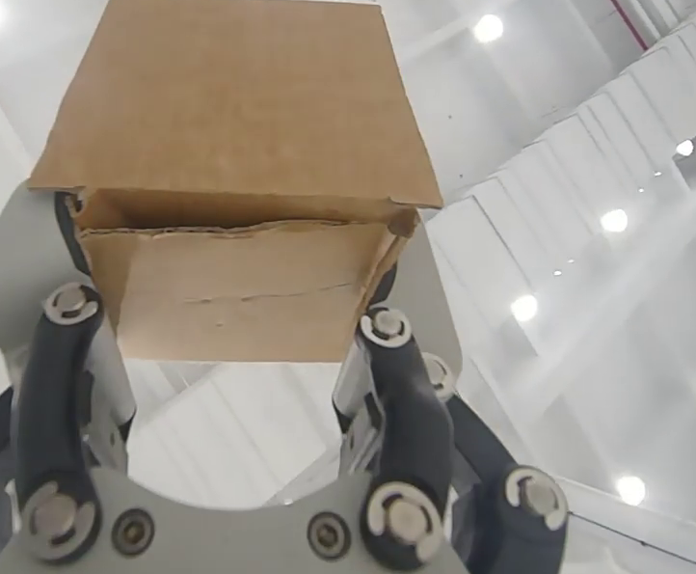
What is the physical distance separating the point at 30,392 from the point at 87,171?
0.04m

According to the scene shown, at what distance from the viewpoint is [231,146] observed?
9.6 cm

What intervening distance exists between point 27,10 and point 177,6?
6517mm

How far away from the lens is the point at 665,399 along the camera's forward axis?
7.84m

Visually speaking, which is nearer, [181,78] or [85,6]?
[181,78]

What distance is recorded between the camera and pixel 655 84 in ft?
22.23

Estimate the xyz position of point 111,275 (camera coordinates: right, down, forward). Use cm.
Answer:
(-5.7, -0.2, 10.4)

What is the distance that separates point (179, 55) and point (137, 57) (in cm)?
1.1

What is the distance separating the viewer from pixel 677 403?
7.89m

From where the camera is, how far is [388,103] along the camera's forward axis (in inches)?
4.41

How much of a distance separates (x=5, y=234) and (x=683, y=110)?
28.072ft

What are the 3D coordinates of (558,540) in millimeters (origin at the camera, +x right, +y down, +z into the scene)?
(30, 37, 80)

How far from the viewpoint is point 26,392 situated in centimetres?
6.8

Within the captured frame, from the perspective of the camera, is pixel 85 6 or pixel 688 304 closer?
pixel 85 6

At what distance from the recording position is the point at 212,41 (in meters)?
0.11

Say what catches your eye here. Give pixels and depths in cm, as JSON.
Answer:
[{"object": "carton", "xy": [230, 170], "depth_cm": 9.3}]

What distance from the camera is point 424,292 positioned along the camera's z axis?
11.2cm
